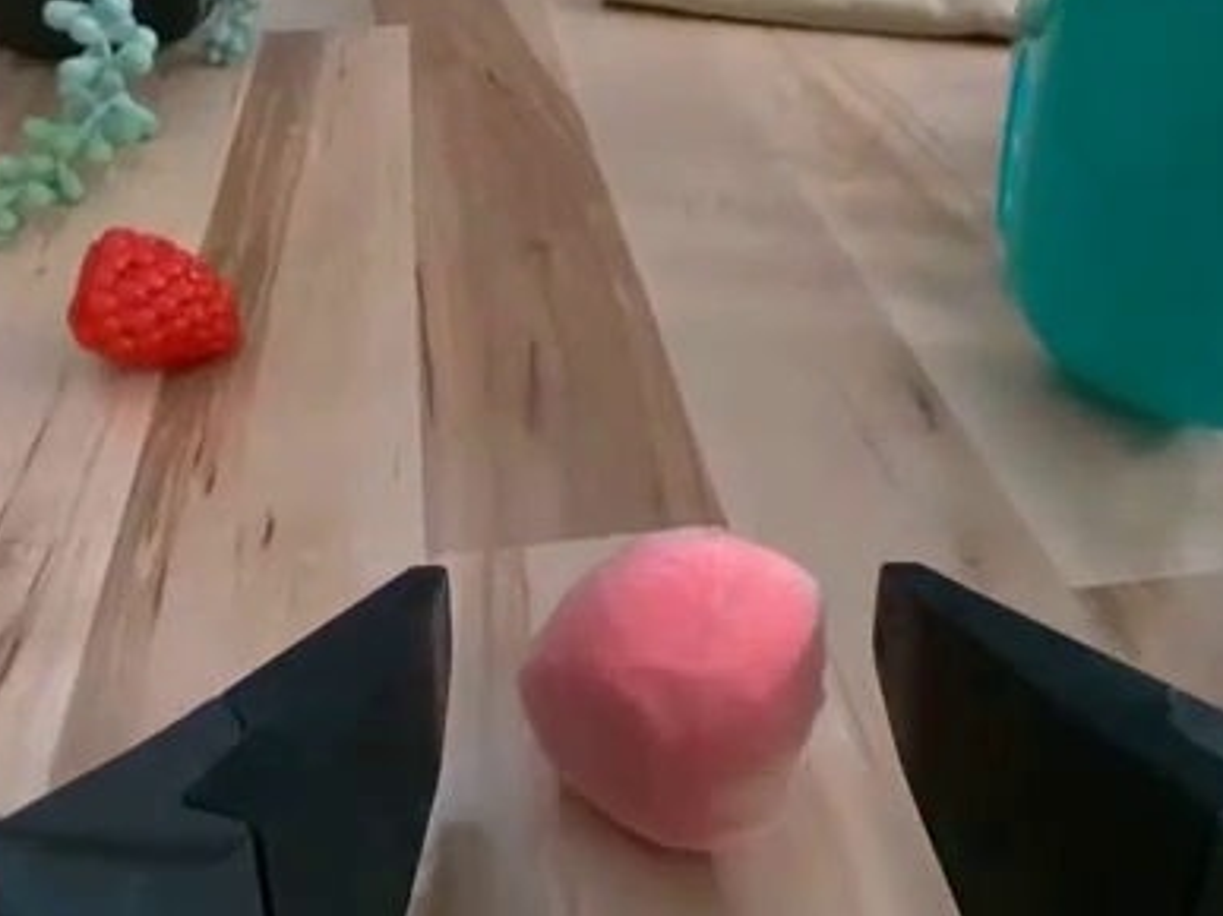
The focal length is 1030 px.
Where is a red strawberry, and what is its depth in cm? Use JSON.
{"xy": [156, 320], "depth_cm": 16.9}
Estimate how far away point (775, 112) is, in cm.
26.7
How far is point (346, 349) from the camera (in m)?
0.181
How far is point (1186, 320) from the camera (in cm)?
14.5
